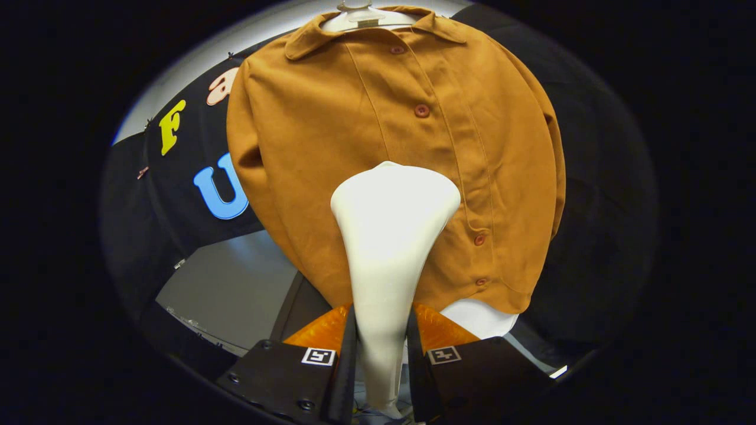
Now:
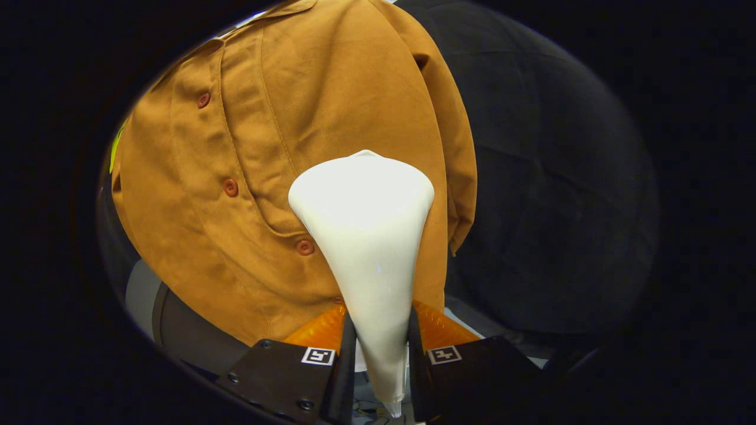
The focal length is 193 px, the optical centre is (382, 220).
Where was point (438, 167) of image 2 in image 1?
[554, 191]
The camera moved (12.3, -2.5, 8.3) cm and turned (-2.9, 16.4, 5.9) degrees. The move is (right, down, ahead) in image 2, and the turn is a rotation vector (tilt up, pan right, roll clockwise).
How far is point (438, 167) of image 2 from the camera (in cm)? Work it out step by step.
Same point in image 1: (554, 191)
Lens distortion: too large to triangulate
Estimated depth: about 16.1 cm
